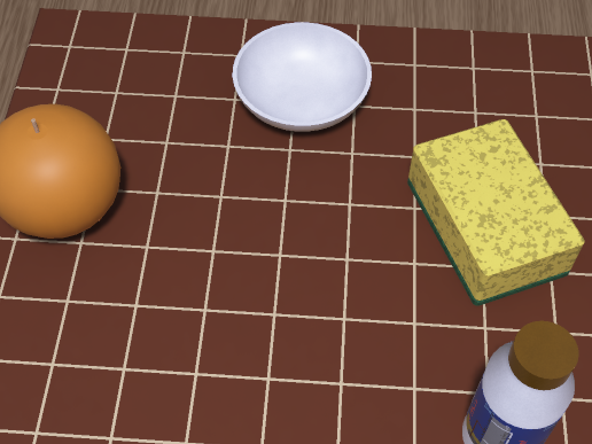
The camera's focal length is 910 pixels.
- farther of the bowl at pixel x=302, y=76 and the sponge at pixel x=492, y=211: bowl
- farther of the spot at x=453, y=194 and the bottle at pixel x=521, y=397: spot at x=453, y=194
- farther of the spot at x=550, y=405 and the spot at x=577, y=244: spot at x=577, y=244
- farther of the spot at x=328, y=92 and the spot at x=485, y=264: spot at x=328, y=92
- farther of the spot at x=275, y=71 and the spot at x=238, y=344: spot at x=275, y=71
- Euclidean distance the bottle at pixel x=521, y=397 to the sponge at pixel x=492, y=211 (inches): 6
- Distance (the spot at x=453, y=194, the spot at x=550, y=405) (inches): 7
